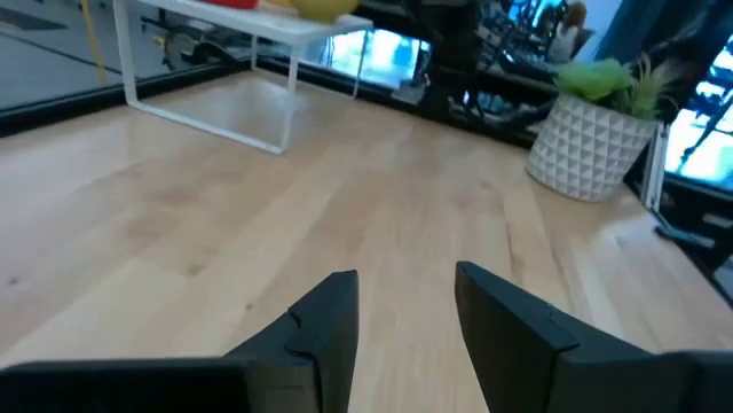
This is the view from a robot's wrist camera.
### For this image, determine the depth of the point at (179,166). Reply in plain English.
Looks like 0.372 m.

### in the picture how much farther away the point at (69,174) is than the point at (183,265)
Reply in plain English.
The point at (69,174) is 0.055 m farther back.

### What's the depth to the point at (55,156)? Reply in plain English.
Estimated at 0.335 m.

### Depth of the point at (128,132) minus depth of the point at (250,303)? Reply in plain English.
0.158 m behind.

### From where this photo was taken, how far away is the point at (364,182)? Reply in plain English.
I'd say 0.441 m.

### Could you tell me how far apart the point at (183,265) and the point at (69,174) really are? Reply in plain English.
It's about 0.155 m.

### What's the straight distance from the point at (250,303) over to the point at (364,182)? Reply in plain English.
Around 0.228 m, point to point.

